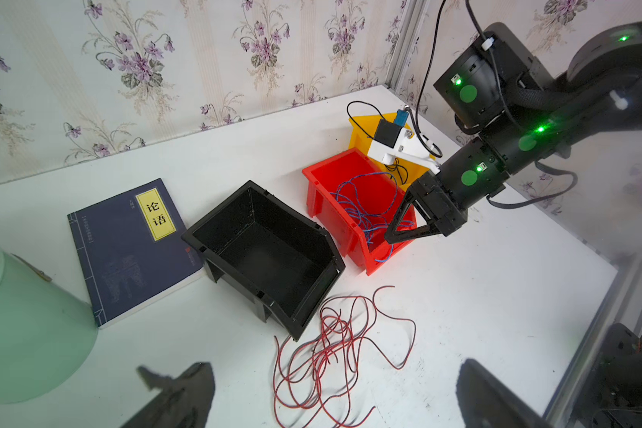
I'm curious how long the black bin at x=270, y=251 is. A rough figure will do.

Estimated 0.18 m.

What does the black bin at x=270, y=251 measure across? A rough figure will do.

The black bin at x=270, y=251: about 0.12 m.

So how far away from us is the yellow bin at x=370, y=121 in this picture? A rough figure will do.

Roughly 0.53 m from the viewpoint.

